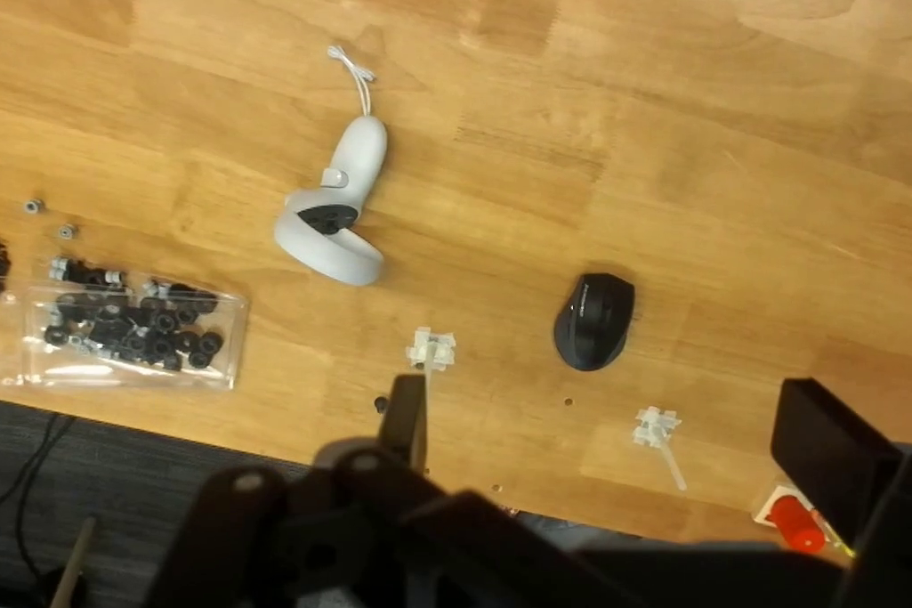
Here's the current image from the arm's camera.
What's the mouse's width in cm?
6.8 cm

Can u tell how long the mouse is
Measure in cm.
10.0 cm

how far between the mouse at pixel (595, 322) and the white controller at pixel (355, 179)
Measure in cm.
25.4 cm

